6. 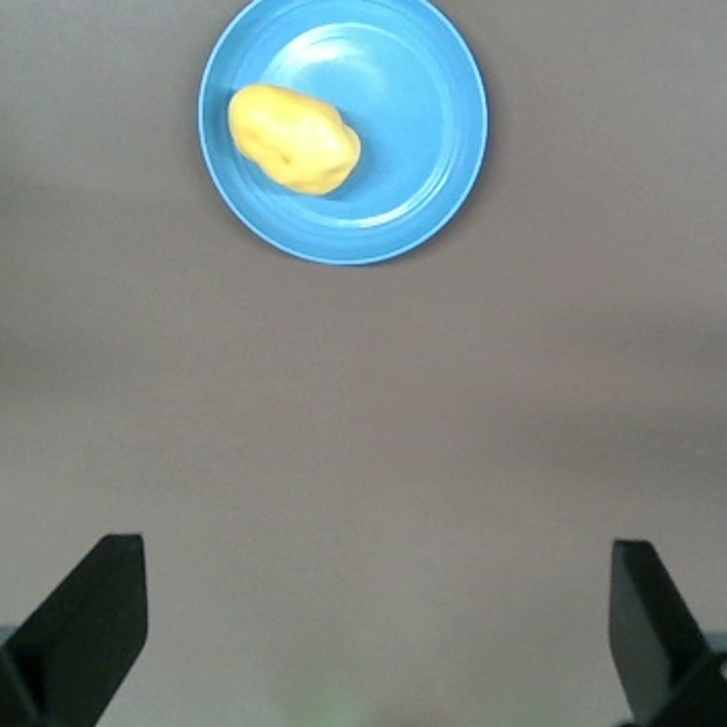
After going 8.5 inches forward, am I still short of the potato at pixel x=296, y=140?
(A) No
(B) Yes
(B) Yes
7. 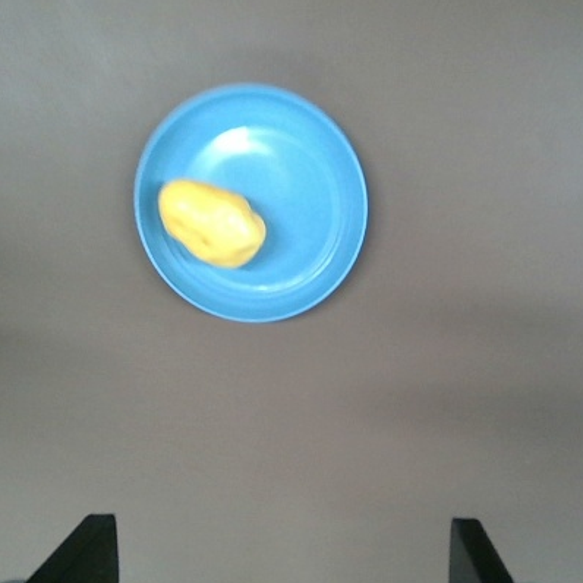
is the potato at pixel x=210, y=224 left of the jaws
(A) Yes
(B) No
(A) Yes
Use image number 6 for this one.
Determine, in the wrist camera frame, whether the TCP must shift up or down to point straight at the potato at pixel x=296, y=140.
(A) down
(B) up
(B) up
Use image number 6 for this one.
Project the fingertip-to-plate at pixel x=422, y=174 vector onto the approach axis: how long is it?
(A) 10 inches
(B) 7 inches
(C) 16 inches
(C) 16 inches
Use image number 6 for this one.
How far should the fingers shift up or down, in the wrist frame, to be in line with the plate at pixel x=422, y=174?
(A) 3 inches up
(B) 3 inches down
(A) 3 inches up
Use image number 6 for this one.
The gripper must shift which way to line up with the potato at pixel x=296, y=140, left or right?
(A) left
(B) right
(A) left
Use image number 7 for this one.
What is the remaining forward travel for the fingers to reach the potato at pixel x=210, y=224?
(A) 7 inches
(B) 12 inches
(B) 12 inches
